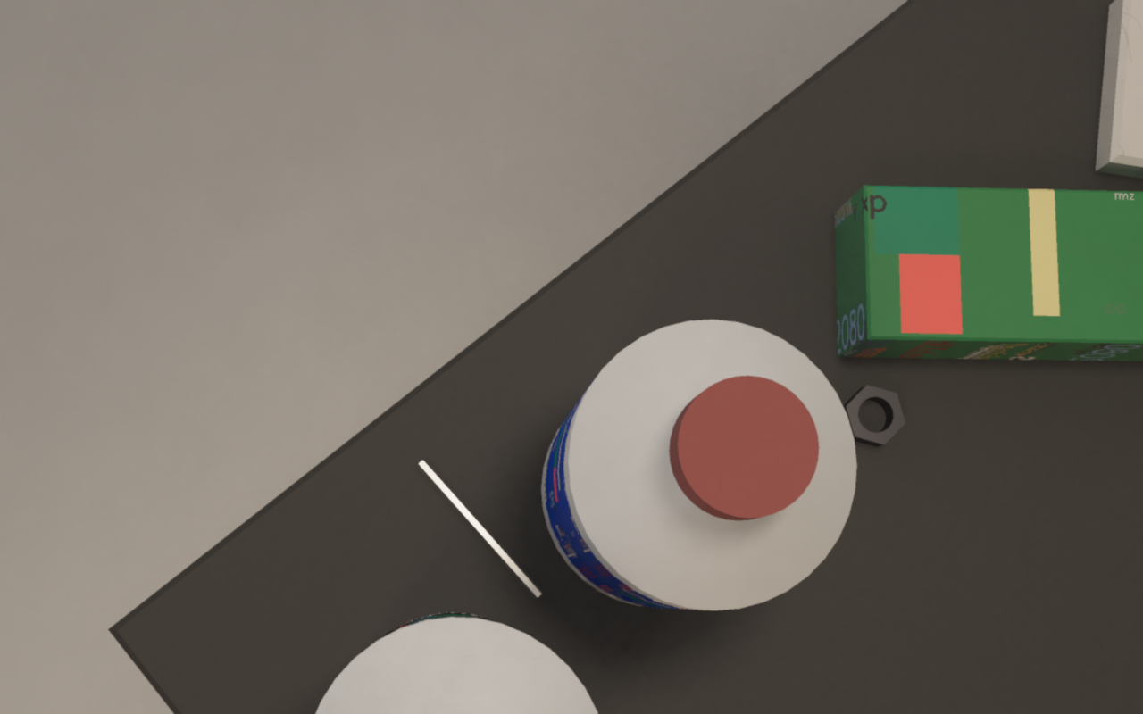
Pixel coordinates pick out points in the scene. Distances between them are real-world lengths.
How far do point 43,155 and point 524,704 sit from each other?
1.166 metres

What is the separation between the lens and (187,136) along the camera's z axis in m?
1.403

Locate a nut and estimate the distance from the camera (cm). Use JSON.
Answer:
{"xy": [889, 410], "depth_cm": 48.5}

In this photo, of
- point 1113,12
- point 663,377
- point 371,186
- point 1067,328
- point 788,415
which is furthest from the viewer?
point 371,186

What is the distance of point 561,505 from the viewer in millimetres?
415

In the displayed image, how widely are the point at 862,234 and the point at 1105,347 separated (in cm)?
7.9

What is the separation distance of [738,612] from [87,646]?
0.980 meters

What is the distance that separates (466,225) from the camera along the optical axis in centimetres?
141.2

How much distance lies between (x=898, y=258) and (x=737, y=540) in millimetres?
134

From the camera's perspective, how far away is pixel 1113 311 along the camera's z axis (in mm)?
464

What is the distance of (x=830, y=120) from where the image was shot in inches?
19.80

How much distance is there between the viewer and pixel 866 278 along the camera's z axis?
46.0 centimetres

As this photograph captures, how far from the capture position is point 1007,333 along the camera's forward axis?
460 mm

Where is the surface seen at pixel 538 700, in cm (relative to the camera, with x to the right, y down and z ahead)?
(-0.7, 7.3, 34.4)

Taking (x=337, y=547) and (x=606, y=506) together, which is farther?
(x=337, y=547)

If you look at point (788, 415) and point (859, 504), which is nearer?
point (788, 415)

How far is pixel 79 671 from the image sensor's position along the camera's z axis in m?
1.331

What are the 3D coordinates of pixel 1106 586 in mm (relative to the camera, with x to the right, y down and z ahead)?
(161, 69, 489)
